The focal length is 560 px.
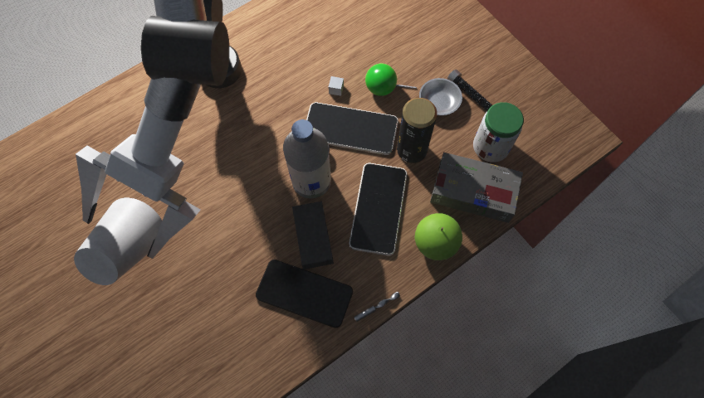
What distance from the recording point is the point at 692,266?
1.807 m

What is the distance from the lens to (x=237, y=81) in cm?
103.1

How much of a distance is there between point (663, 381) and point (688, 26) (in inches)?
22.80

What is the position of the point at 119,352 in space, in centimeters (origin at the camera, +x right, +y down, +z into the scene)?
(-35.5, 23.5, 85.3)

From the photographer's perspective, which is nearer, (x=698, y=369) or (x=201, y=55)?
(x=201, y=55)

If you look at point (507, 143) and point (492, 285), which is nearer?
point (507, 143)

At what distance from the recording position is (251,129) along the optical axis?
994 millimetres

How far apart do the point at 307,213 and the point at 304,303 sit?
14.4cm

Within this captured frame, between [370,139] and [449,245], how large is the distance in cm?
24.5

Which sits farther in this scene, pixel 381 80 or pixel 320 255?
pixel 381 80

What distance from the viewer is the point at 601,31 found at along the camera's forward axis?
1054 millimetres

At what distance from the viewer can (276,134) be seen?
3.247 ft

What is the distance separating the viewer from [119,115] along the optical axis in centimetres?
100.6

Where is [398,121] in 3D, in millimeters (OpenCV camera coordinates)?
(82, -138, 990)

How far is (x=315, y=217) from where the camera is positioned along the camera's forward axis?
0.904 m

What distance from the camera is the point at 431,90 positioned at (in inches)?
39.91

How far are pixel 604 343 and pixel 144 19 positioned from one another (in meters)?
2.017

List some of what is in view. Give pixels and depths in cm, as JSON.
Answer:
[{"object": "bolt", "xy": [469, 89], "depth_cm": 100.2}, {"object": "phone", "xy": [378, 209], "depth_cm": 92.8}, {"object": "can", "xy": [416, 129], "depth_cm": 85.3}, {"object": "ball", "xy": [381, 80], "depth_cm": 96.9}]
